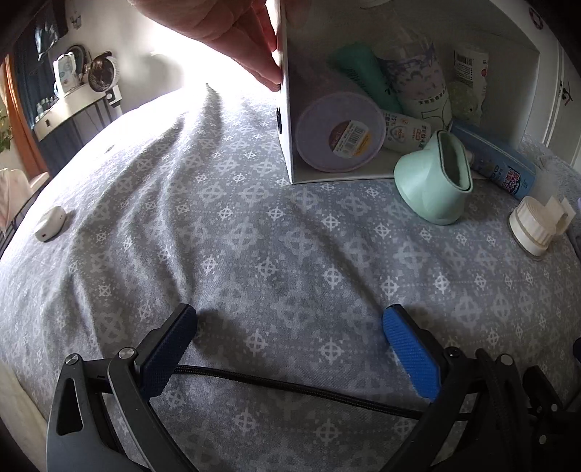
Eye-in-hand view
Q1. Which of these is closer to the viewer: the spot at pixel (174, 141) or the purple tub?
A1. purple tub

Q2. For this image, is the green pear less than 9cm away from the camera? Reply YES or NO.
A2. green pear not found

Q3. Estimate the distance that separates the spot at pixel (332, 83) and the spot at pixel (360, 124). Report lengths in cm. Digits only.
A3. 3.7

